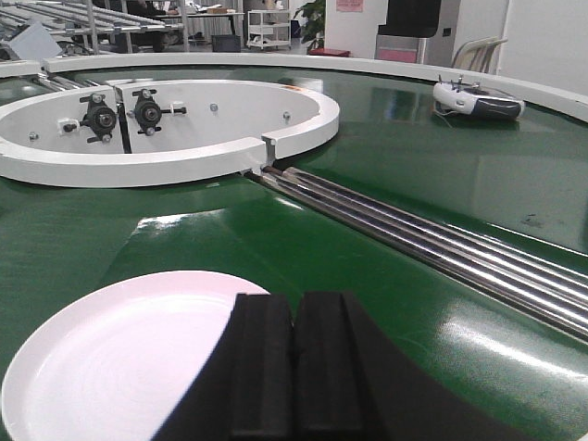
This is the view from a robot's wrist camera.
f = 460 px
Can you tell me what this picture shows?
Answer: A dark gripper reaches over a dark green surface with a round white plate on it, while metal rails, a curved white-edged structure and some furniture-like items appear farther back.
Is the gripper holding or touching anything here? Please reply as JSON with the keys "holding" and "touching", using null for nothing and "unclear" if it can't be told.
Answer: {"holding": null, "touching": "unclear"}
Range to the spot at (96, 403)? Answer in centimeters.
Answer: Approximately 29.0 cm
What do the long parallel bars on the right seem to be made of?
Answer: They seem to be made of shiny metal.
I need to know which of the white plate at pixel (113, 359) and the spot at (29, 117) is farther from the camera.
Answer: The spot at (29, 117)
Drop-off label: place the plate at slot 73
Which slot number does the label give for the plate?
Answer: Slot 73
